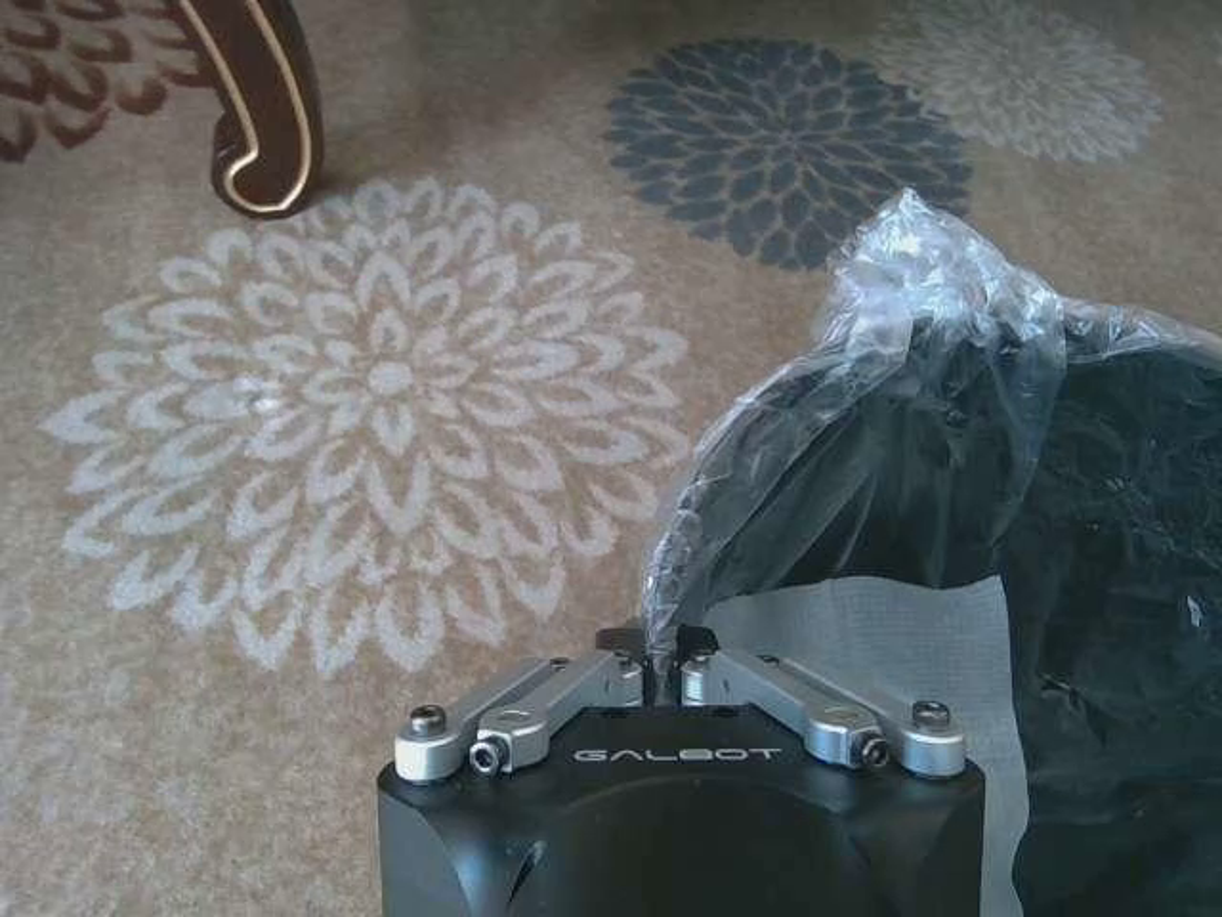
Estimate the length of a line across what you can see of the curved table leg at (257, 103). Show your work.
Actual size ≈ 7.0 cm
Edge pixels: (224, 110), (317, 92)
Apparent size = √((317 - 224)² + (110 - 92)²) = 95 px
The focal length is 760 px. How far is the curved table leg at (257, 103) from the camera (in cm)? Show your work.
Depth = focal length · actual size / apparent size = 760 · 7.0 / 95 = 56.0 cm
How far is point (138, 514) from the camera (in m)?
0.488
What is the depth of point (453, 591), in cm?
48.2
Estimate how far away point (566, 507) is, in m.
0.521
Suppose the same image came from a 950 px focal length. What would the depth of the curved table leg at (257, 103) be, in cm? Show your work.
Depth = focal length · actual size / apparent size = 950 · 7.0 / 95 = 70.0 cm
